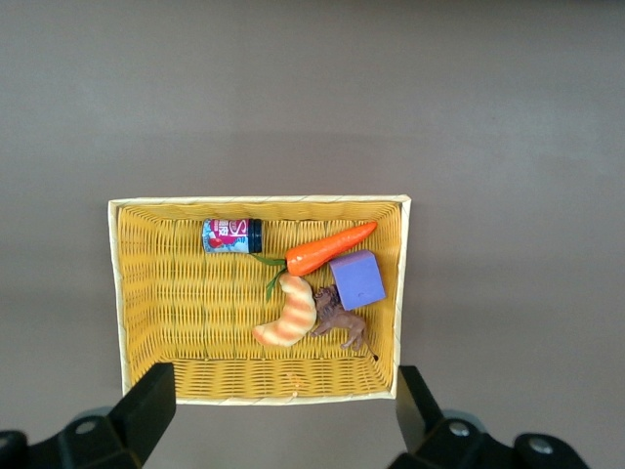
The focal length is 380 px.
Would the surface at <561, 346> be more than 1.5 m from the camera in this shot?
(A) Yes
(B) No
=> (B) No
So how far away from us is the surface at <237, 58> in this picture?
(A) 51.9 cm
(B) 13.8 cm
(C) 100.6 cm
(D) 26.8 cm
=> (A) 51.9 cm
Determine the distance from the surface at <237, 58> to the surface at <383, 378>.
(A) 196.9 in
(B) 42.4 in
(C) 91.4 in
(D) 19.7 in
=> (D) 19.7 in
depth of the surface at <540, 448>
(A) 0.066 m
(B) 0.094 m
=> (B) 0.094 m
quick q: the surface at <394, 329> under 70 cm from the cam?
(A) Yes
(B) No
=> (A) Yes
